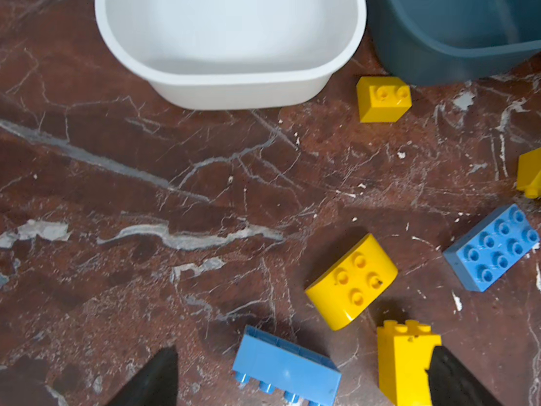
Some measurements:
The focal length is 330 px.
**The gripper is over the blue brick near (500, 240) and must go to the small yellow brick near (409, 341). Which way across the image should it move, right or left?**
Left.

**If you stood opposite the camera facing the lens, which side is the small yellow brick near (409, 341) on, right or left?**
Left.

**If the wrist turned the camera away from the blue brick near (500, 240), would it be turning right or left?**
Left.

